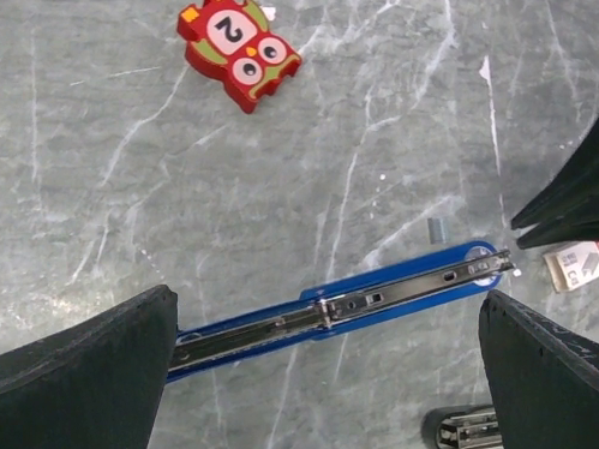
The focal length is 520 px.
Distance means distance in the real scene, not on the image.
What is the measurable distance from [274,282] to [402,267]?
0.09 m

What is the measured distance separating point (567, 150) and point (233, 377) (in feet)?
1.06

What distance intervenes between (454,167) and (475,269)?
84mm

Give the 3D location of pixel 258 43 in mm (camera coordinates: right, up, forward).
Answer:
(-25, 114, 332)

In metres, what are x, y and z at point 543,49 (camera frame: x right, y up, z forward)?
(0.211, 0.151, 0.431)

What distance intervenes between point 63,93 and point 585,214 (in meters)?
0.30

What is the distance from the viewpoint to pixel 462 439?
12.20 inches

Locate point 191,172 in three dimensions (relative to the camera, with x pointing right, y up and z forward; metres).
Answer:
(-0.064, 0.031, 0.322)

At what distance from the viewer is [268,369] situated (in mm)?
312

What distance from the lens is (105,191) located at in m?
0.31

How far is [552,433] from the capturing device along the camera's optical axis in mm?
91

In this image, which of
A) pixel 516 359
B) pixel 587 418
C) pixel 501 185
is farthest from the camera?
pixel 501 185

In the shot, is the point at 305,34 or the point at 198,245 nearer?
the point at 198,245

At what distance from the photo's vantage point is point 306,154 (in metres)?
0.35

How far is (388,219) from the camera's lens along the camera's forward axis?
0.35 metres

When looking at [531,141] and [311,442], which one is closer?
[311,442]

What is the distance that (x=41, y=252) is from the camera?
291 mm

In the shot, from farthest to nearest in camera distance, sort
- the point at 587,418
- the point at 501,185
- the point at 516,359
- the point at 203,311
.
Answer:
1. the point at 501,185
2. the point at 203,311
3. the point at 516,359
4. the point at 587,418

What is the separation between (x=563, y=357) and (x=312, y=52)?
31.3 centimetres

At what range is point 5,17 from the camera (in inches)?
12.20

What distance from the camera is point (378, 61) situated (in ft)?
1.24

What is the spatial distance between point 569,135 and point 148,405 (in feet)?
1.36

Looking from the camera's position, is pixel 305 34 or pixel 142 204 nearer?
pixel 142 204
